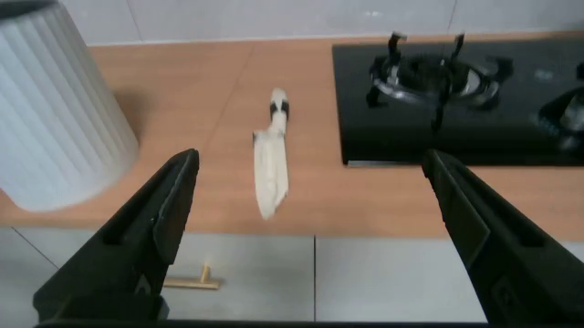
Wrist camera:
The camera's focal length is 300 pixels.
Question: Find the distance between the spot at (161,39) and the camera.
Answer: about 0.774 m

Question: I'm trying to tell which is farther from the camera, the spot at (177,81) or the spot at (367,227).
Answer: the spot at (177,81)

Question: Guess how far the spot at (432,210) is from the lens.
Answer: about 0.326 m

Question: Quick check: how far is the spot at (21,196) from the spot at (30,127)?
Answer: about 0.093 m

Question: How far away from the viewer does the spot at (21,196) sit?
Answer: about 0.324 m

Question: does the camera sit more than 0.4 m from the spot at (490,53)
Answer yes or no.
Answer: yes

